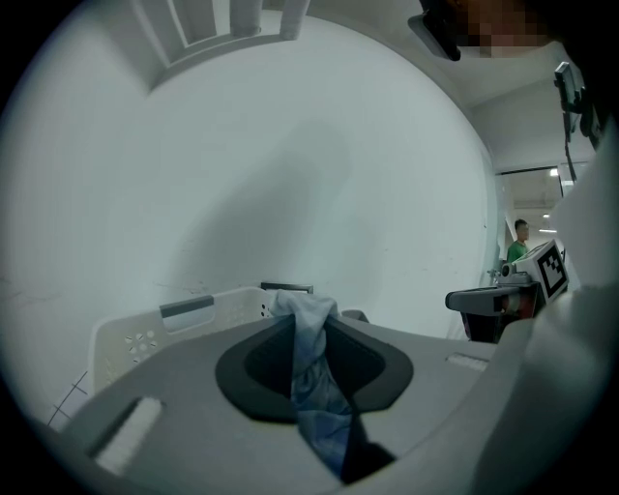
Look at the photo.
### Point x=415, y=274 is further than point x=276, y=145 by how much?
18.2 cm

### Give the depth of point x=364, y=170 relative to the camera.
46.7 cm

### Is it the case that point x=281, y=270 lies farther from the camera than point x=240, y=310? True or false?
True

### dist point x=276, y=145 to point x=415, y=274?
74.8 cm

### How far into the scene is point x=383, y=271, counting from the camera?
51.7 cm

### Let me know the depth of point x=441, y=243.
61.4 cm

